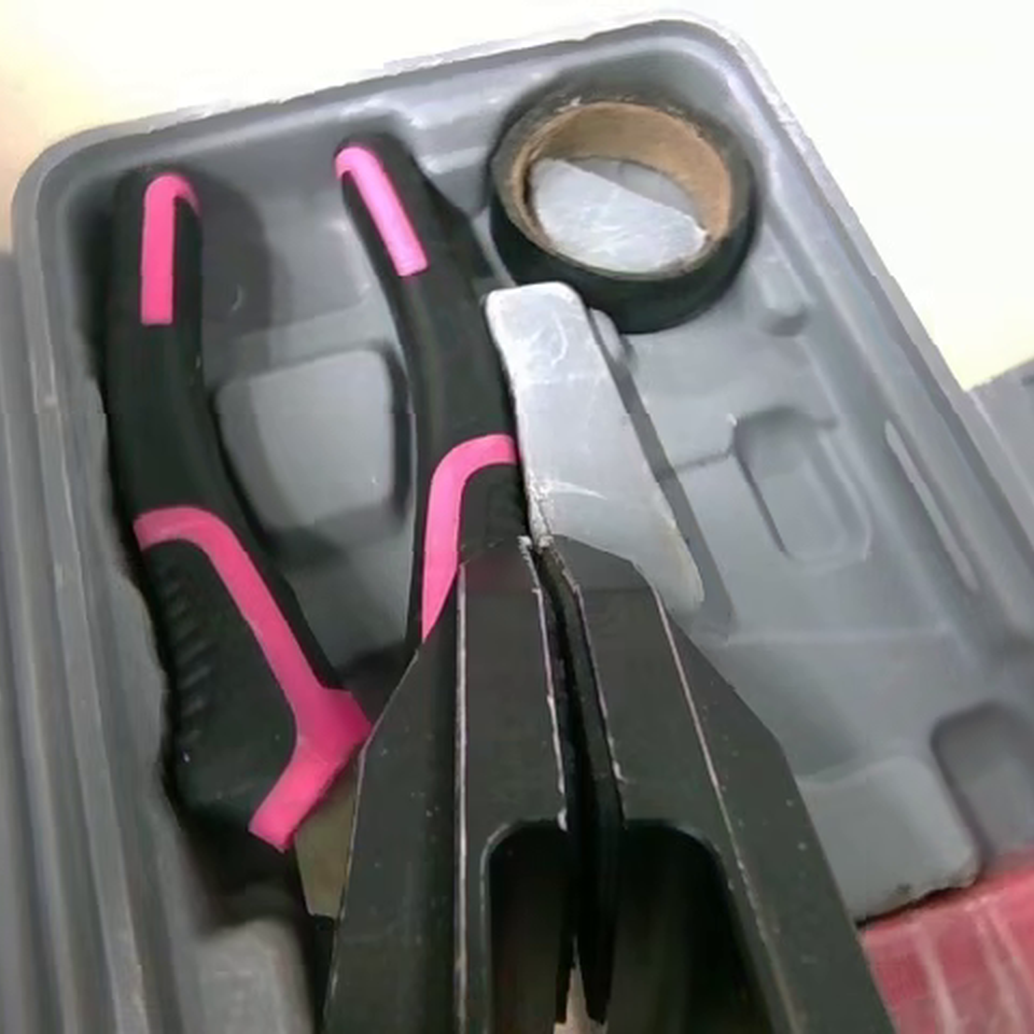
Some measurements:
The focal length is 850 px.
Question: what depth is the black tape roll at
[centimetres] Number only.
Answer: 13.1

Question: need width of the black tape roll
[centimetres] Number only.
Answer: 4.1

